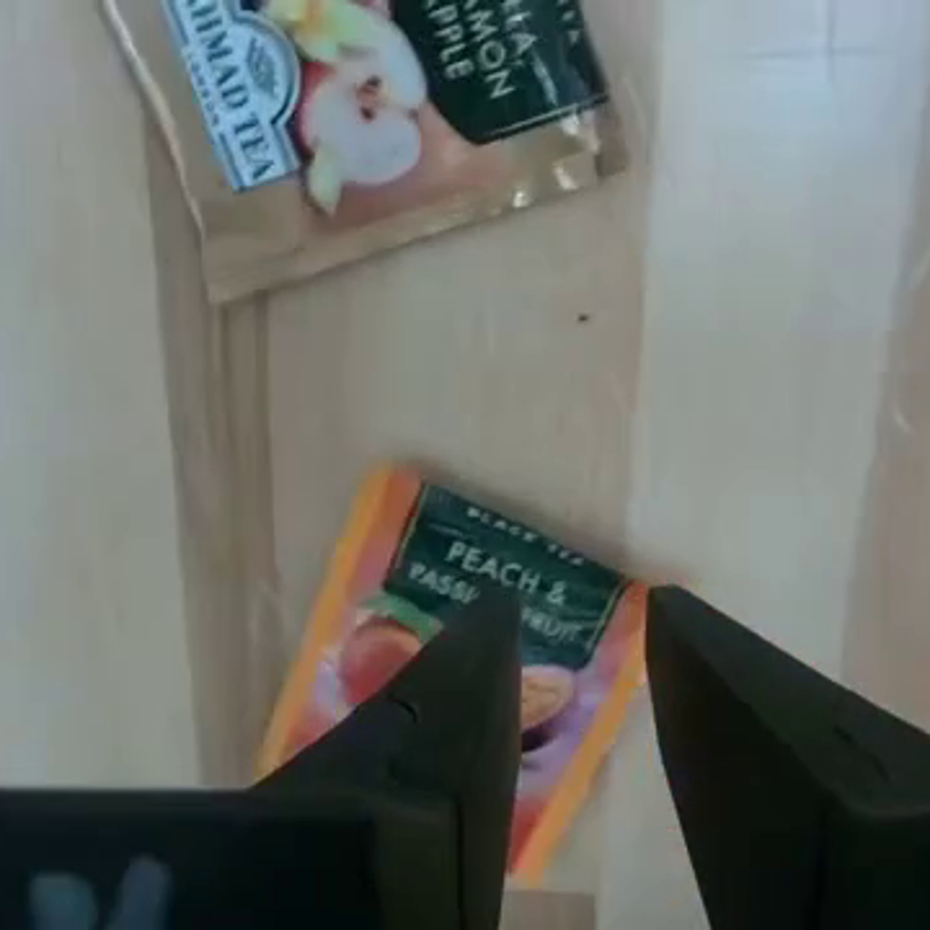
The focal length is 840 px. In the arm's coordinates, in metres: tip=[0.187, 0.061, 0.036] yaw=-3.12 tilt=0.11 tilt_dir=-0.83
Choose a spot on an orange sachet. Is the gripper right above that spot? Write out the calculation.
Orange sachet: pixel (564, 610)
Going straight down, the gripper lands at: (582, 496)
Error right in the picture ≈ -0.002 m
Error up in the picture ≈ -0.023 m
Picture right, in the arm's axes = (cos(yaw), sin(yaw)) = (cos(-3.12), sin(-3.12)) = (-1.000, -0.022)
Picture up, in the arm's axes = (-sin(yaw), cos(yaw)) = (0.022, -1.000)
Move = error right × picture right + error up × picture up = -0.002 × (-1.000, -0.022) + (-0.023) × (0.022, -1.000) = (0.001, 0.023) m
Target = tip + move = (0.187, 0.061) + (0.001, 0.023) = (0.188, 0.084) m
Distance to move = √(0.001² + 0.023²) = 0.023 m
Lined up (within 0.02 m)? 0.023 ≥ 0.02, so no
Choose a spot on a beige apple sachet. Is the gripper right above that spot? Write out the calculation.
Beige apple sachet: pixel (375, 107)
Going straight down, the gripper lands at: (582, 496)
Error right in the picture ≈ -0.035 m
Error up in the picture ≈ 0.067 m
Picture right, in the arm's axes = (cos(yaw), sin(yaw)) = (cos(-3.12), sin(-3.12)) = (-1.000, -0.022)
Picture up, in the arm's axes = (-sin(yaw), cos(yaw)) = (0.022, -1.000)
Move = error right × picture right + error up × picture up = -0.035 × (-1.000, -0.022) + 0.067 × (0.022, -1.000) = (0.036, -0.066) m
Target = tip + move = (0.187, 0.061) + (0.036, -0.066) = (0.223, -0.005) m
Distance to move = √(0.036² + (-0.066)²) = 0.075 m
Lined up (within 0.02 m)? 0.075 ≥ 0.02, so no
